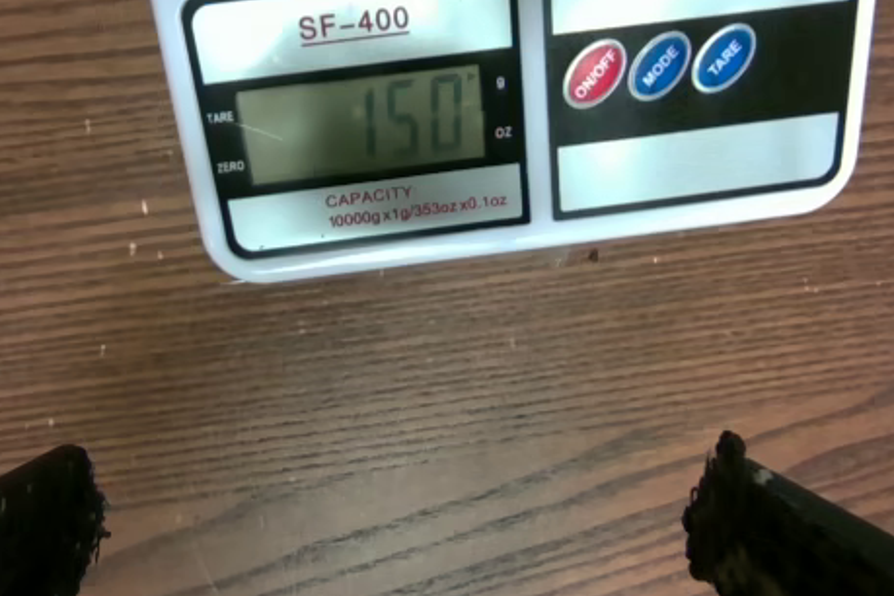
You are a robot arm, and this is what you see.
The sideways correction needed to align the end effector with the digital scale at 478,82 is 15 mm right.
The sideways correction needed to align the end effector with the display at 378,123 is 6 mm left.
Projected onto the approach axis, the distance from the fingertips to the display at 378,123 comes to 64 mm.
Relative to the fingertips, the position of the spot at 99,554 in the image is lower.
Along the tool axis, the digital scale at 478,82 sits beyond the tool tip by 66 mm.
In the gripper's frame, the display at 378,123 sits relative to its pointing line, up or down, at 39 mm up.
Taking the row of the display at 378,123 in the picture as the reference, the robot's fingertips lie below it.
